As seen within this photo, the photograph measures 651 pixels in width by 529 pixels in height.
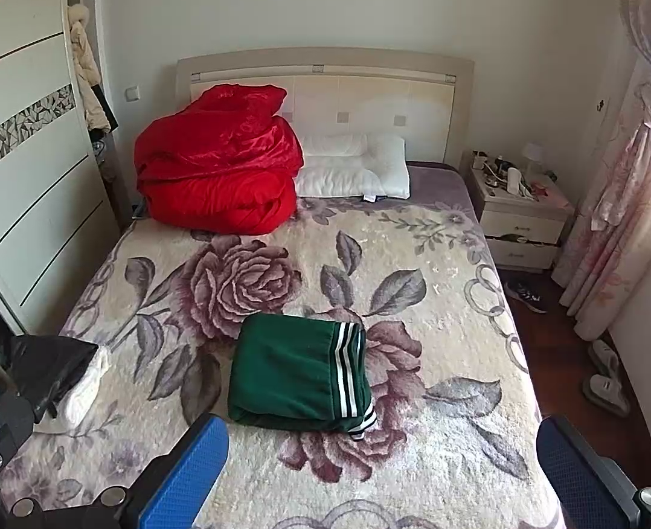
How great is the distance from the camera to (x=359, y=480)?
0.799 meters

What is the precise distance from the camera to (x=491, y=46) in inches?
58.89

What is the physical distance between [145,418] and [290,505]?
0.483 meters

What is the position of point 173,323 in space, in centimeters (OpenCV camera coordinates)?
(-52.7, 18.5, 118.7)

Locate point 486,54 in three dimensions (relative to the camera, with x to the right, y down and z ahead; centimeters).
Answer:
(74.9, -108.9, 152.9)

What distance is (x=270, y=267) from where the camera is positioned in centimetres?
139.4

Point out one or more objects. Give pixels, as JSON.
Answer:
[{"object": "nightstand", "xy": [523, 213]}]

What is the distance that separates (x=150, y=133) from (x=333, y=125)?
0.925m

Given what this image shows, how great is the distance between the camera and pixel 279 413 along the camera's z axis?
2.919ft

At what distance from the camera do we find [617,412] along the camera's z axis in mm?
1333

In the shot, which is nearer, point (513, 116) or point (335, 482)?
point (335, 482)

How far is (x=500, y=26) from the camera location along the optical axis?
1.412 metres

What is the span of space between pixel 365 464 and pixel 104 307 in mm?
1090

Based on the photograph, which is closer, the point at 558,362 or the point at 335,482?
the point at 335,482

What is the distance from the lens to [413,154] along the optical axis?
6.413ft

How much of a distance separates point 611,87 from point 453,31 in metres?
0.885

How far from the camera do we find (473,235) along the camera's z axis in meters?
1.548

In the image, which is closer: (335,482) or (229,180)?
(335,482)
